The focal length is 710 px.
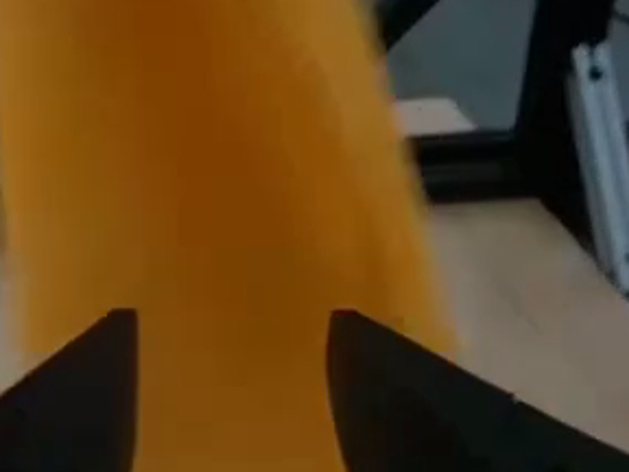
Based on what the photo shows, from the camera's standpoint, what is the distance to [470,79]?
2.879 metres

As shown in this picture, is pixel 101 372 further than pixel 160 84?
No

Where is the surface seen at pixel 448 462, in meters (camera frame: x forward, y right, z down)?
(0.072, 0.012, 0.022)

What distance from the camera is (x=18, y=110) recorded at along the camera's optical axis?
13.7cm

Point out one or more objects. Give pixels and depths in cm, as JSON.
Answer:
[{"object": "orange cloth", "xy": [199, 180], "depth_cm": 13.8}]

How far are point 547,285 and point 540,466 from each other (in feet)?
1.302

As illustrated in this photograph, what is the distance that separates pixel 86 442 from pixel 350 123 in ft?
0.302

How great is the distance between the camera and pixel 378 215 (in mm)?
143

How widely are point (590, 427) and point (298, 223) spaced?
264 millimetres

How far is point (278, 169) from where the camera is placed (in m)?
0.140

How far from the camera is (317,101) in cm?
14.1

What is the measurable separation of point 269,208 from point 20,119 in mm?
54

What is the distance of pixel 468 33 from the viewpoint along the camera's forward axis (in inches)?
133.59

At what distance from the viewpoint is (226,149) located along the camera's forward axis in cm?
13.9

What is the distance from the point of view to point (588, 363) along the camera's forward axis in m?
0.390

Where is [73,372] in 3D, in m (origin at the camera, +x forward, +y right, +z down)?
(0.078, -0.028, 0.016)

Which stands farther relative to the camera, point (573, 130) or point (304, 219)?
point (573, 130)

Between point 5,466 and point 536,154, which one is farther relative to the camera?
point 536,154
